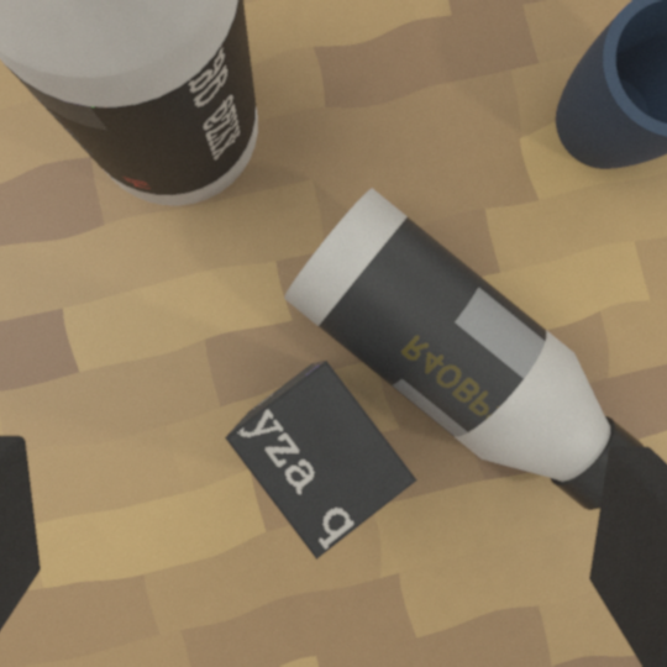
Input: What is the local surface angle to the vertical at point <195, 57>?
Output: 0°
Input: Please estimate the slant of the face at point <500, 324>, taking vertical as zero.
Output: 62°
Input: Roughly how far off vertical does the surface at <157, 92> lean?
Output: 0°
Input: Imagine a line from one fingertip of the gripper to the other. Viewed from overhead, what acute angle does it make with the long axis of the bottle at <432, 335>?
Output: 38°
